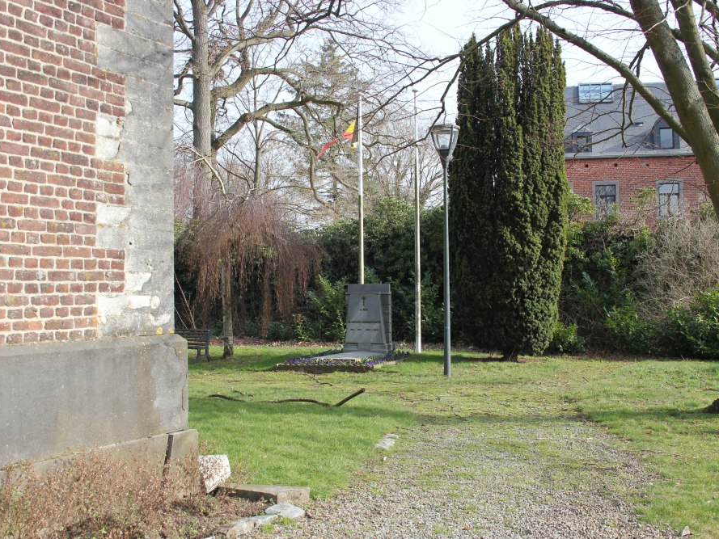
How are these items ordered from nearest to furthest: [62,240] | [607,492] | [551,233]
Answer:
[62,240] → [607,492] → [551,233]

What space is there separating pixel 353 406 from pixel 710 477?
4393 mm

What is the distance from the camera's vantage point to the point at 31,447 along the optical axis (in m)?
4.01

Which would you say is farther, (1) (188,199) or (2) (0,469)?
(1) (188,199)

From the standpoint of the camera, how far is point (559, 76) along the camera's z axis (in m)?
14.0

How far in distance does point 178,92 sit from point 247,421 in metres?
14.6

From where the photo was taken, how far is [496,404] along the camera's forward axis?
30.6 feet

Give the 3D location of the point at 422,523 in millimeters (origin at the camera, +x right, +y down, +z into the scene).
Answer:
(430, 1730, 4581)

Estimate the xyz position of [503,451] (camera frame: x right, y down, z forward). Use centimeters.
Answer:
(142, 179, 663)

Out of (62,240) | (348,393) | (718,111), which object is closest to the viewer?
(62,240)

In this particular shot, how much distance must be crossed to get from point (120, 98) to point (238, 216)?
9945 millimetres

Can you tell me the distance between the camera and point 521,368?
513 inches

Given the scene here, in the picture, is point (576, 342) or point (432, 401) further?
point (576, 342)

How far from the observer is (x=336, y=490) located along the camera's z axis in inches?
207

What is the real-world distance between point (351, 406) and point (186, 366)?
394 centimetres

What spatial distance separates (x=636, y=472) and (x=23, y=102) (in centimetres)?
551

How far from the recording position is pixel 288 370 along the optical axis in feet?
43.4

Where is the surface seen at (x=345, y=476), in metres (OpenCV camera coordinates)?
(-0.11, 1.74, 5.64)

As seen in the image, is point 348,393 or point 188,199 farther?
point 188,199

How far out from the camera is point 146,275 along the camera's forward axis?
192 inches

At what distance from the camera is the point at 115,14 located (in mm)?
4718

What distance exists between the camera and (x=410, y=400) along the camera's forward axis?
9.62 meters

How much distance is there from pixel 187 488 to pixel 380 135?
934 centimetres
